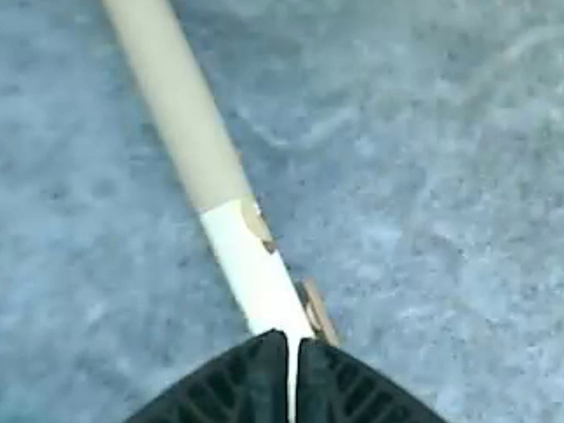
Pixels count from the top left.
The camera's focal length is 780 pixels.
How far away from the viewer does the spot at pixel <352, 409> sit? In centimetres, please. Round it. Don't use digits. Eleven centimetres
the camera and the tan pencil at <154, 49> less than 6 centimetres apart? No
From the viewpoint of this shot, is the spot at pixel <483, 312> under 10 centimetres away? No
the depth at the spot at pixel <221, 80>? In centimetres, please. Round it. Don't use digits. Fourteen centimetres
Please tell me the depth of the spot at pixel <277, 169> as seen from the camera. In centimetres, please. Round it. Don't use digits. Fourteen centimetres
Are the camera and the spot at pixel <389, 32> separated by more than 6 centimetres? Yes
camera to the spot at pixel <35, 173> distance pls
In centimetres, please. Round it. Don't use digits. Fourteen centimetres
